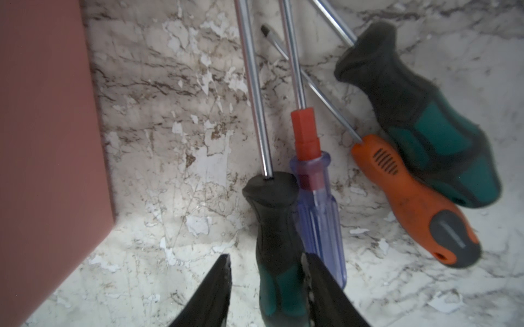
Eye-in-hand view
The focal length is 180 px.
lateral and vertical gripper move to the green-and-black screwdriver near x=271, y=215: 0.1 in to the right, 1.2 in up.
